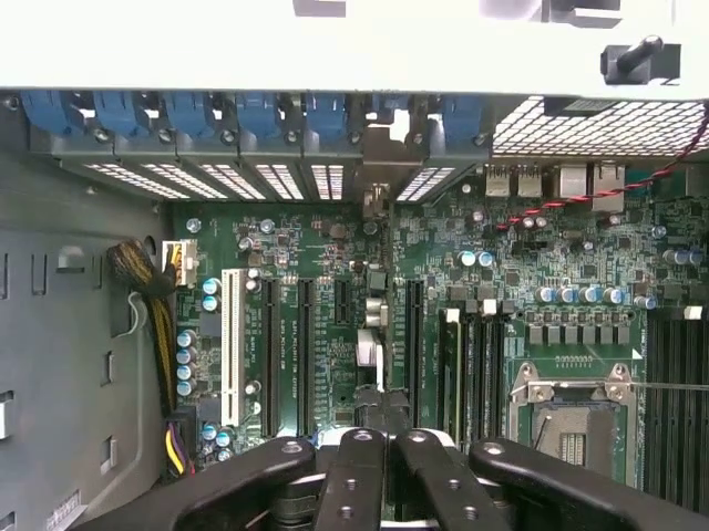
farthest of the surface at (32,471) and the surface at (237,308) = The surface at (237,308)
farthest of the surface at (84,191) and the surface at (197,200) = The surface at (197,200)
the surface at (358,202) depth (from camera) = 249 millimetres
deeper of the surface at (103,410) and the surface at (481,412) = The surface at (481,412)
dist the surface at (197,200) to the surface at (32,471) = 148 millimetres
